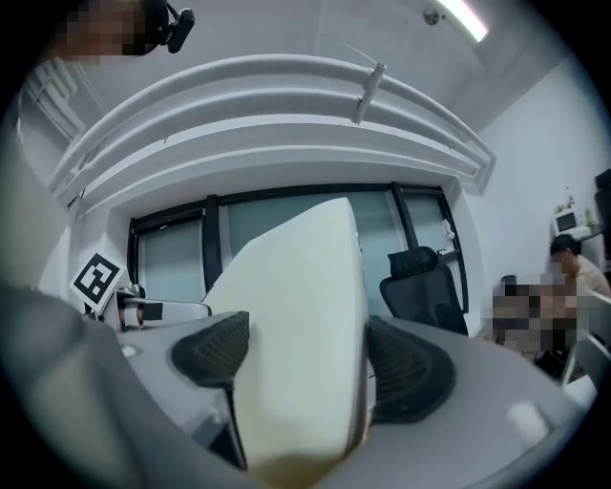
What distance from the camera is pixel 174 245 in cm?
94.5

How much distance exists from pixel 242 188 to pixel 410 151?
1605mm

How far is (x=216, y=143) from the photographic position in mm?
765

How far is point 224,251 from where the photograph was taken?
3.321ft

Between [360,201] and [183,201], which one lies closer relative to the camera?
[183,201]

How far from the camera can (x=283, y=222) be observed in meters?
1.130

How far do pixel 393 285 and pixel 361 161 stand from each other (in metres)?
0.875

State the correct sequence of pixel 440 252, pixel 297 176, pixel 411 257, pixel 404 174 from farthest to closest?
pixel 440 252 → pixel 404 174 → pixel 297 176 → pixel 411 257

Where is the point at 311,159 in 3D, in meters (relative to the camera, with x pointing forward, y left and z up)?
(0.874, -0.032, 0.561)

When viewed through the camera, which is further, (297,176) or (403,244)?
(403,244)

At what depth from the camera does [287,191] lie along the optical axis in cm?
112.9

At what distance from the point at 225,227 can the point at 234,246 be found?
0.571 ft

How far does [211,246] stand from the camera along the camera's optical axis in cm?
90.6

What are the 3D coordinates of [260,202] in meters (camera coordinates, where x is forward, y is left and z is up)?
(1.134, 0.387, 0.344)

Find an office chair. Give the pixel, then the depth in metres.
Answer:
[420,287], 0.703 metres

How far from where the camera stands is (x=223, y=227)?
41.11 inches

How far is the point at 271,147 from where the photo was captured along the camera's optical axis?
86.5 centimetres

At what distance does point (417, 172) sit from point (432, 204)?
2.141 ft
